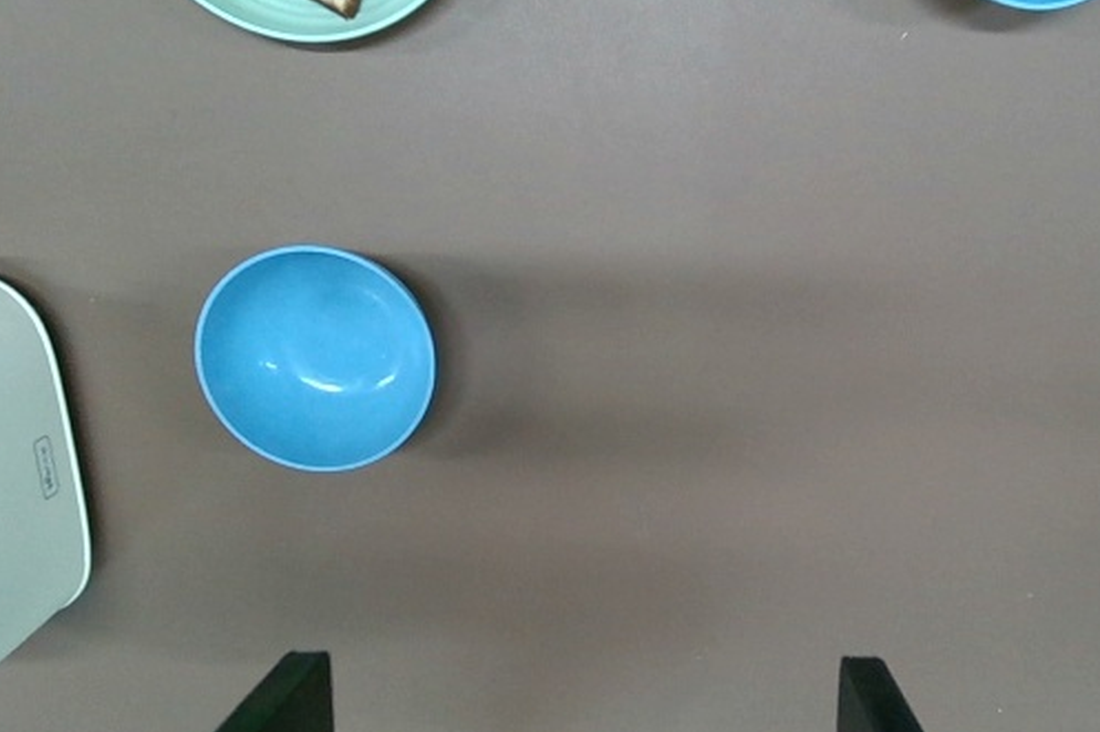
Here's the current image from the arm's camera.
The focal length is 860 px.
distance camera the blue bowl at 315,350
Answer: Approximately 54.1 cm.
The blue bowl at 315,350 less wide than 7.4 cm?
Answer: No.
